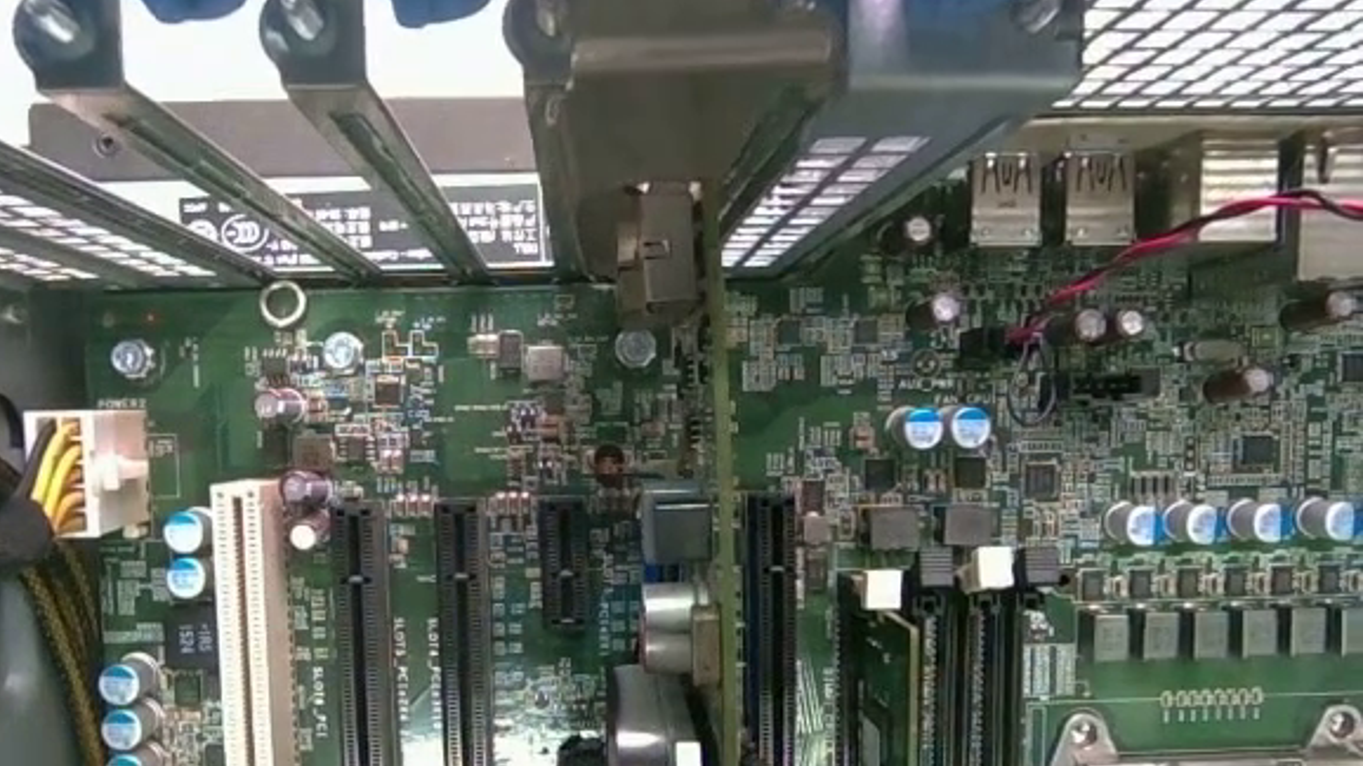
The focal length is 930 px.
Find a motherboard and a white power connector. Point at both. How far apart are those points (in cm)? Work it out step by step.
Motherboard: pixel (1050, 571), depth ≈ 17.3 cm
White power connector: pixel (114, 432), depth ≈ 17.0 cm
Gap in the image plane ≈ 17.6 cm
Depth gap = 17.3 − 17.0 = 0.3 cm
Total distance = √(gap in the image plane² + depth gap²) = √(17.6² + 0.3²) = 17.6 cm
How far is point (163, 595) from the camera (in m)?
0.186
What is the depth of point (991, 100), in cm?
8.0
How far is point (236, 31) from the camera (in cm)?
7.6
